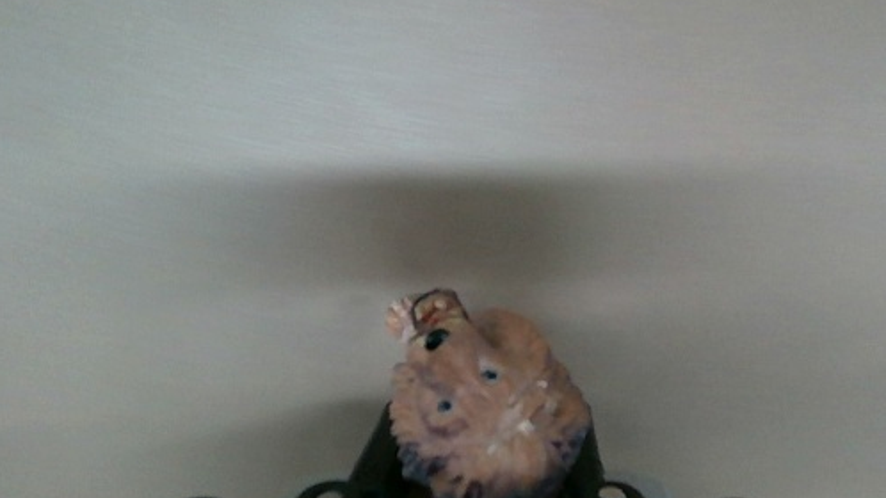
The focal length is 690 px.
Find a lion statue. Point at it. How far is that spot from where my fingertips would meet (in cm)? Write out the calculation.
Where the fingertips would meet: pixel (485, 444), depth ≈ 16.4 cm
Lion statue: pixel (484, 411), depth ≈ 12.2 cm
Ahead = object depth - fingertip depth = 12.2 - 16.4 = -4.2 cm
Right of the fingertips ≈ 0.3 cm
Down from the fingertips ≈ -2.2 cm
Total distance = sqrt(ahead^2 + right^2 + down^2) = sqrt((-4.2)^2 + 0.3^2 + (-2.2)^2) = 4.8 cm
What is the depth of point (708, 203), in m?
0.193
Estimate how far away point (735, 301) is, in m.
0.196
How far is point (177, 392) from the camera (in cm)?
17.6
